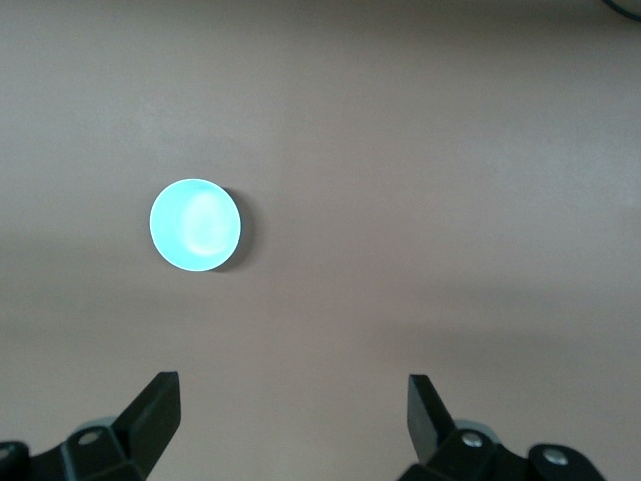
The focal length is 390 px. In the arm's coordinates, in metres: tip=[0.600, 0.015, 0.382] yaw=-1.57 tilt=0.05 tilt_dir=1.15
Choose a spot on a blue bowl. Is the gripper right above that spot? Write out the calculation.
Blue bowl: pixel (194, 220)
Spot straight below the gripper: (324, 258)
Gap right in the image ≈ -0.179 m
Gap up in the image ≈ 0.054 m
Image right, in the arm's axes = (cos(yaw), sin(yaw)) = (cos(-1.57), sin(-1.57)) = (0.001, -1.000)
Image up, in the arm's axes = (-sin(yaw), cos(yaw)) = (1.000, 0.001)
Move = gap right × image right + gap up × image up = -0.179 × (0.001, -1.000) + 0.054 × (1.000, 0.001) = (0.054, 0.179) m
New position = tip + move = (0.600, 0.015) + (0.054, 0.179) = (0.654, 0.194) m
Distance to move = √(0.054² + 0.179²) = 0.187 m
Lined up (within 0.02 m)? 0.187 ≥ 0.02, so no
